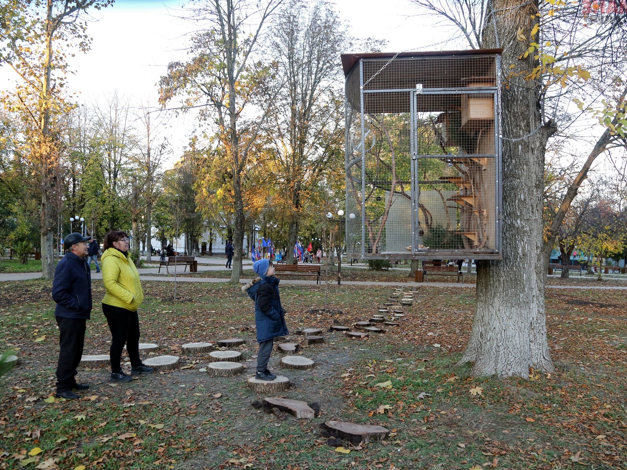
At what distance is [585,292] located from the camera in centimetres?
1695

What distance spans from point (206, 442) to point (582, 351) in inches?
215

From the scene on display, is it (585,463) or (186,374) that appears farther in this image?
(186,374)

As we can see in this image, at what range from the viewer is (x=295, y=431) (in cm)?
394

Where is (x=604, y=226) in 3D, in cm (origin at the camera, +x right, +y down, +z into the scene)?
(1790, -51, 2784)

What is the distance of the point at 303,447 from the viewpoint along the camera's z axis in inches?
143

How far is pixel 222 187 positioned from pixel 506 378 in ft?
44.0

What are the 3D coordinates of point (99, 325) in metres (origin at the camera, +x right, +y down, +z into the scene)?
(-4.14, 1.75, 8.66)

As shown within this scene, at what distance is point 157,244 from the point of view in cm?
7484

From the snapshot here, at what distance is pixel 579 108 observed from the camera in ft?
13.9

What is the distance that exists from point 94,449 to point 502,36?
237 inches

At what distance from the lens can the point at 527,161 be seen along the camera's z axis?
17.0 feet

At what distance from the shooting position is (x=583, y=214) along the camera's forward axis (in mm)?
25584

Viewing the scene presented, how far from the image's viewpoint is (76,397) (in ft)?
15.0

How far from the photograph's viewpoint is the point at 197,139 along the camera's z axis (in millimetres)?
16651

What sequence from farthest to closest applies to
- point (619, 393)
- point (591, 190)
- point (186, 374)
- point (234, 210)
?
point (591, 190)
point (234, 210)
point (186, 374)
point (619, 393)

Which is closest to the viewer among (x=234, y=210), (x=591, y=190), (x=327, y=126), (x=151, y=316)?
(x=151, y=316)

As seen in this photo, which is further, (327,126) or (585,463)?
(327,126)

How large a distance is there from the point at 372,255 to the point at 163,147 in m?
27.4

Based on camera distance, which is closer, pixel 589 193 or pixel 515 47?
pixel 515 47

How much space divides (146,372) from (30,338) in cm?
319

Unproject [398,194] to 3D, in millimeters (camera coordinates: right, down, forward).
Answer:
(986, -478, 5255)

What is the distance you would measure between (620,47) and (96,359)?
297 inches
